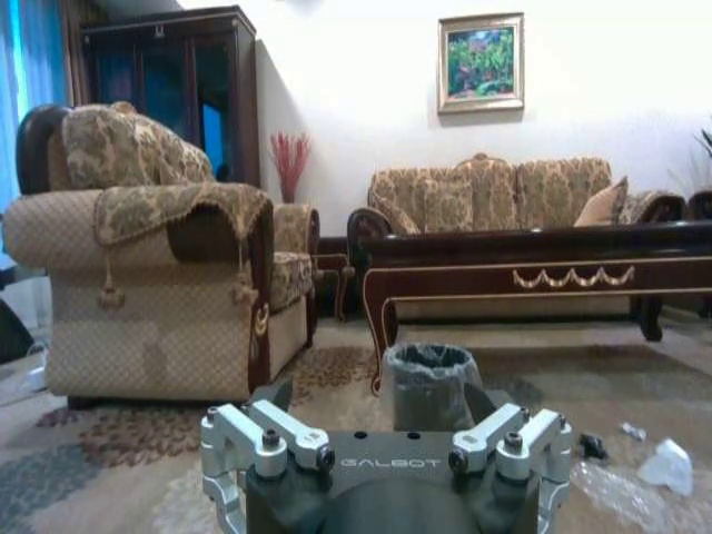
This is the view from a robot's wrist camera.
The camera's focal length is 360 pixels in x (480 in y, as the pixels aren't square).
farther one between the paper at pixel [666, 464] and the spot at pixel [675, 45]	The spot at pixel [675, 45]
distance from camera to the spot at pixel [444, 29]	3.31 m
farther from camera (the bin at pixel [428, 385] vs the spot at pixel [327, 83])	The spot at pixel [327, 83]
more remote of the spot at pixel [630, 377] and the spot at pixel [219, 49]	The spot at pixel [219, 49]
the spot at pixel [605, 377] z-depth	1.55 m
the spot at pixel [672, 199] camera depth	2.29 m
